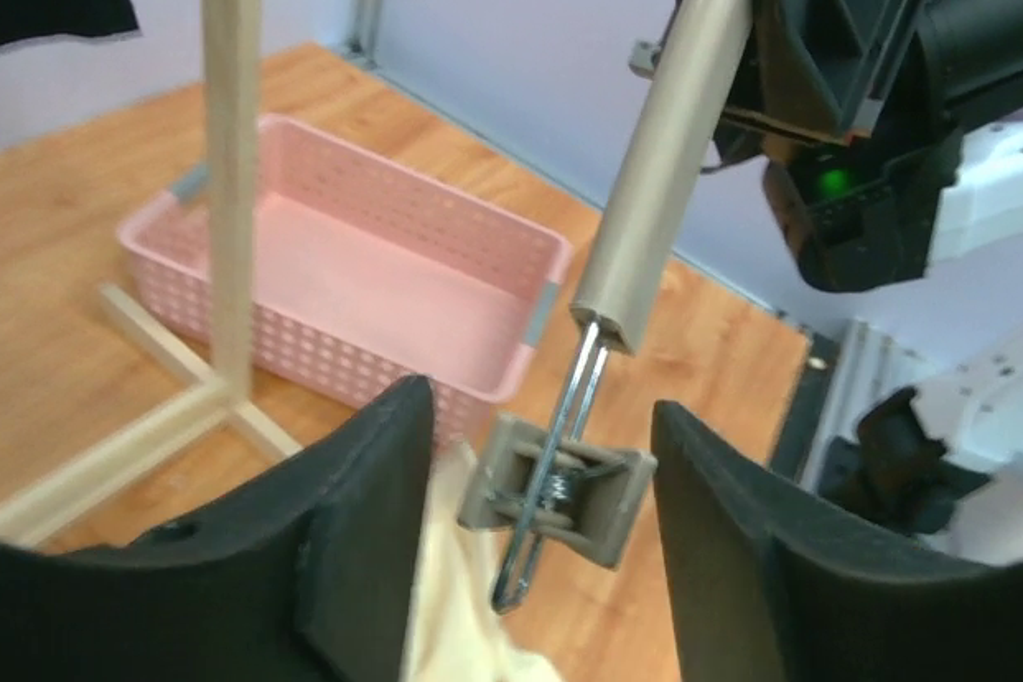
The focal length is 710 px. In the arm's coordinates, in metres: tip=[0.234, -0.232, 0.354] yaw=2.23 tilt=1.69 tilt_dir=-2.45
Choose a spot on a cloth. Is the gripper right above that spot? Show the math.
Cloth: at (468, 671)
Going straight down, the gripper lands at: (538, 408)
Gap right in the picture ≈ 0.046 m (as if seen from straight overhead; perspective puts the point's pixel left of the landing spot)
Gap up in the picture ≈ 0.073 m (as if seen from straight overhead; perspective puts the point's pixel below the landing spot)
Picture right, in the arm's axes = (cos(yaw), sin(yaw)) = (cos(2.23), sin(2.23)) = (-0.612, 0.790)
Picture up, in the arm's axes = (-sin(yaw), cos(yaw)) = (-0.790, -0.612)
Move = gap right × picture right + gap up × picture up = 0.046 × (-0.612, 0.790) + 0.073 × (-0.790, -0.612) = (-0.086, -0.008) m
New position = tip + move = (0.234, -0.232) + (-0.086, -0.008) = (0.148, -0.240) m
Distance to move = √((-0.086)² + (-0.008)²) = 0.086 m
Lined up (within 0.02 m)? 0.086 ≥ 0.02, so no
